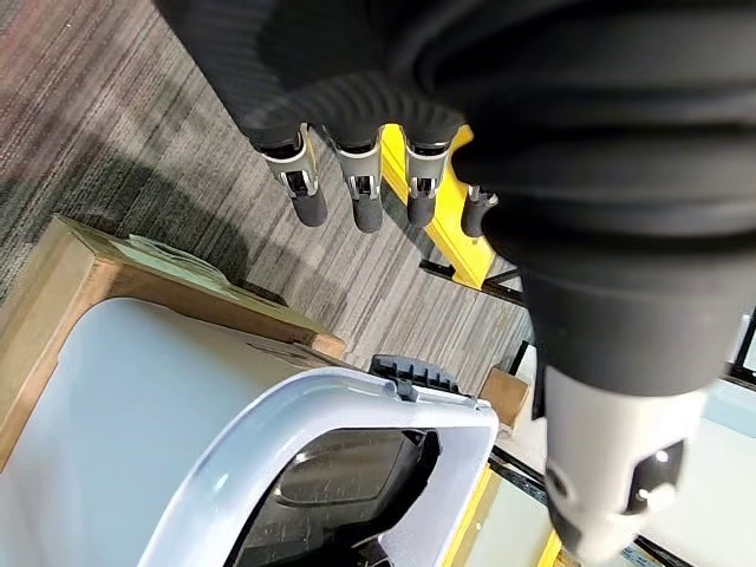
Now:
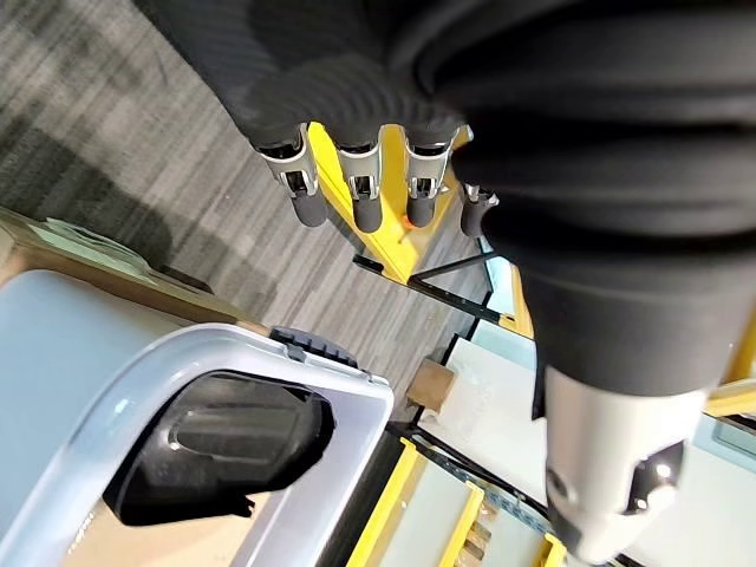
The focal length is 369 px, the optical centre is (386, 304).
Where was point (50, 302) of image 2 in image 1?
[135, 324]
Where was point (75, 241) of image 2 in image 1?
[156, 257]
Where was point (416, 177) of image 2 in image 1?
on the gripper
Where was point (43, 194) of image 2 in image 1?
[124, 210]
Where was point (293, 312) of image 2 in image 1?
[363, 322]
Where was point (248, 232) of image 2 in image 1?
[319, 240]
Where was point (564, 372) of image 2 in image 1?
on the gripper
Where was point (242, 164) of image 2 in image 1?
hidden
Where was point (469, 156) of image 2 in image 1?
on the gripper
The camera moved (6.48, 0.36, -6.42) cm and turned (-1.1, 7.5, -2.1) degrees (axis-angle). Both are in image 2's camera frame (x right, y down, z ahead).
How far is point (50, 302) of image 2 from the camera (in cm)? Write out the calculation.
Same point in image 1: (135, 324)
Lens distortion: small
Corrected for the turn = (135, 324) rotated by (1.1, -7.5, 2.1) degrees = (57, 308)
Shift in x = 57 - 50 = 7 px, too small to triangulate
Estimated depth ≈ 33.5 cm
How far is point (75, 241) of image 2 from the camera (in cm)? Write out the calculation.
Same point in image 1: (156, 257)
Lens distortion: small
Corrected for the turn = (156, 257) rotated by (1.1, -7.5, 2.1) degrees = (84, 235)
Shift in x = 84 - 75 = 9 px, too small to triangulate
Estimated depth ≈ 47.2 cm
